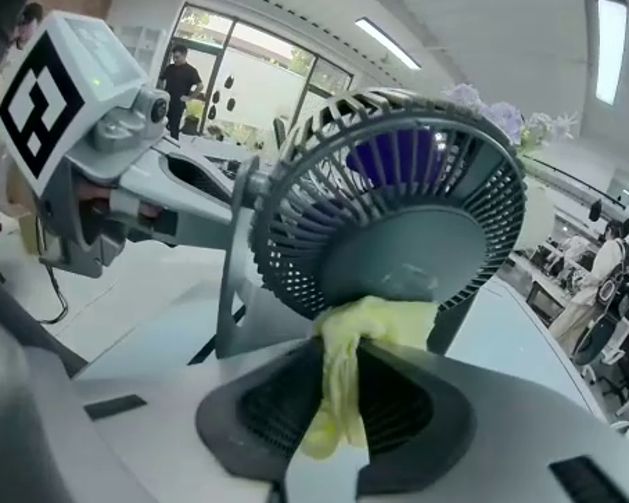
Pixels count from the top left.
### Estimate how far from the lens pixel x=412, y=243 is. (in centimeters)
Its depth is about 8 centimeters.

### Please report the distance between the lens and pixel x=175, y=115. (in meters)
Around 2.32 meters.

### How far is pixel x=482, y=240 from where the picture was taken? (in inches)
I'd say 3 inches.

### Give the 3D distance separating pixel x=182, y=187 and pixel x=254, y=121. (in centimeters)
Around 408 centimeters.

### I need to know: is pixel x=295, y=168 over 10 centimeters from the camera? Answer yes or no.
no

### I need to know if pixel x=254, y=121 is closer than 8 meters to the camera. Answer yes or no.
yes

